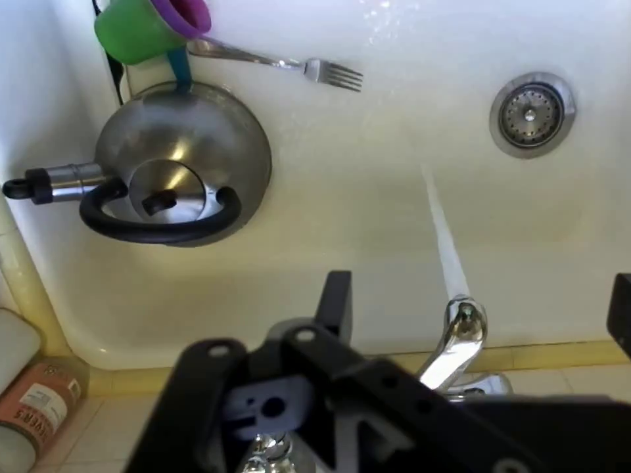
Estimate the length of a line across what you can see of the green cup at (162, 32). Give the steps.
True size ≈ 11.7 cm
Edges: (95, 32), (208, 32)
Size in pixels = 208 - 95 = 113 px
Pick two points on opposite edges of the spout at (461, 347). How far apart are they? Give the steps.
True size ≈ 2.6 cm
Edges: (441, 339), (477, 354)
Size in pixels = √((477 - 441)² + (354 - 339)²) = 39 px
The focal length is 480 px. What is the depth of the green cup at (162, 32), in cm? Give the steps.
Distance = focal length × true size / size in pixels = 480 × 11.7 / 113 = 49.7 cm
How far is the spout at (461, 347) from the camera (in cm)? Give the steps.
Distance = focal length × true size / size in pixels = 480 × 2.6 / 39 = 32.0 cm
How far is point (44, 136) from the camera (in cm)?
51.6
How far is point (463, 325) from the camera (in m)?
0.324
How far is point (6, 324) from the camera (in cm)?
50.6
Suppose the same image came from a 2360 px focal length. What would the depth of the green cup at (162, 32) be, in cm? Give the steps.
Distance = focal length × true size / size in pixels = 2360 × 11.7 / 113 = 244.4 cm
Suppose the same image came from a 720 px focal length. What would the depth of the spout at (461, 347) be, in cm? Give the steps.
Distance = focal length × true size / size in pixels = 720 × 2.6 / 39 = 48.0 cm
